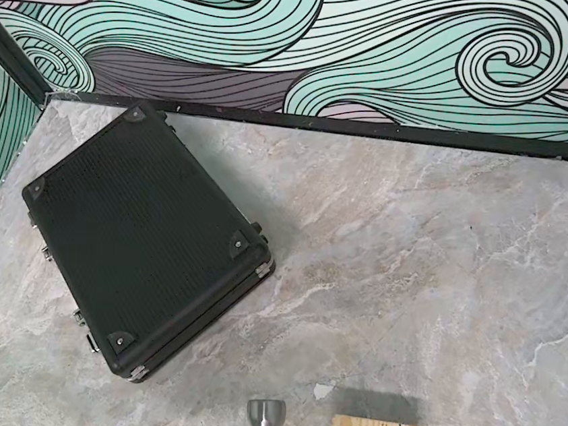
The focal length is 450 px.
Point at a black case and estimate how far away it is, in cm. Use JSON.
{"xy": [160, 253], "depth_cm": 52.1}
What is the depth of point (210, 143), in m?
0.654
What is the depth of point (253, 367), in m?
0.501
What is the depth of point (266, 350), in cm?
50.6
